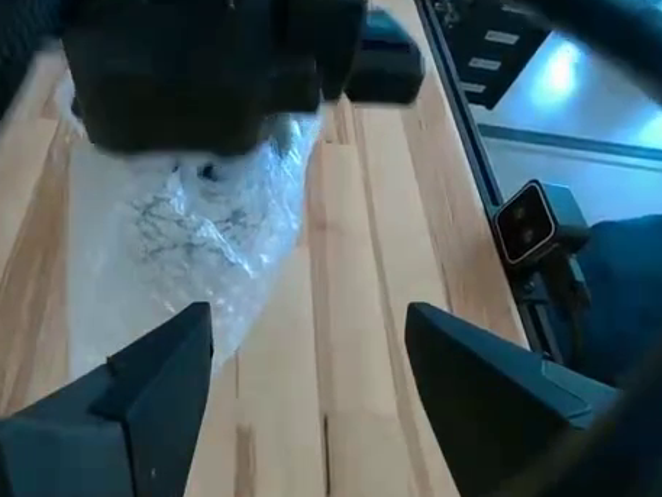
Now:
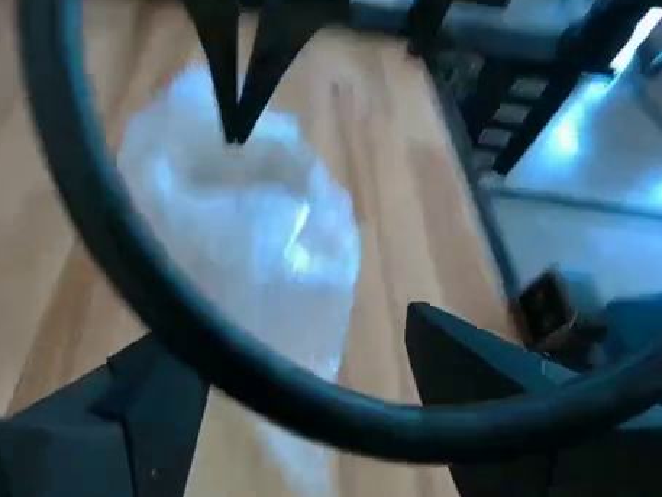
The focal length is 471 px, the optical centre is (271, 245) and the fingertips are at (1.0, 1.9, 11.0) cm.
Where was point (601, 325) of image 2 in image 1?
[582, 236]
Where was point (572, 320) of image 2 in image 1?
[552, 233]
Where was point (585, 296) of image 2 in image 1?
[567, 211]
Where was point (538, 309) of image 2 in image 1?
[518, 222]
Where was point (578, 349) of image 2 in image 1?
[557, 262]
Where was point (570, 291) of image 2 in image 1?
[550, 205]
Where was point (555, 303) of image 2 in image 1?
[535, 216]
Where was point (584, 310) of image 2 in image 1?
[564, 223]
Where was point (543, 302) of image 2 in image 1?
[523, 215]
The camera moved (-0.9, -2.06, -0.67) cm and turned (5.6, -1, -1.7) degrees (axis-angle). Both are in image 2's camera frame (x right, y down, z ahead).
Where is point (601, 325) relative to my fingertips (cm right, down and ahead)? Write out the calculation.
Same point in image 1: (582, 236)
Lens distortion: small
Without the rotation = (582, 236) rotated by (-5.6, 1, 1.7) degrees = (595, 292)
Parallax in y = 292 - 325 = -33 px
Pixels from centre = 292 - 245 = 47 px
Depth = (focal length * move down - pixels from centre * move ahead) / parallax = (471 * (-2.06) - 47 * (-0.67)) / (-33) = (-970.26 - (-31.49)) / (-33) = -938.77 / (-33) = 28.4 cm
Right of the camera ≈ 20.2 cm
Down from the camera ≈ 4.9 cm
Offset = (right, down, depth) - fingertips = (20.2, 4.9, 28.4) - (1.0, 1.9, 11.0) = (19.2, 3.0, 17.4) cm
Is that point where the fingertips would close? no
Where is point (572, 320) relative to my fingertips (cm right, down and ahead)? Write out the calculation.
Same point in image 1: (552, 233)
Lens distortion: small
Without the rotation = (552, 233) rotated by (-5.6, 1, 1.7) degrees = (564, 288)
Parallax in y = 288 - 320 = -32 px
Pixels from centre = 288 - 245 = 43 px
Depth = (focal length * move down - pixels from centre * move ahead) / parallax = (471 * (-2.06) - 43 * (-0.67)) / (-32) = (-970.26 - (-28.81)) / (-32) = -941.45 / (-32) = 29.4 cm
Right of the camera ≈ 19.0 cm
Down from the camera ≈ 4.7 cm
Offset = (right, down, depth) - fingertips = (19.0, 4.7, 29.4) - (1.0, 1.9, 11.0) = (18.0, 2.8, 18.4) cm
Is that point where the fingertips would close? no
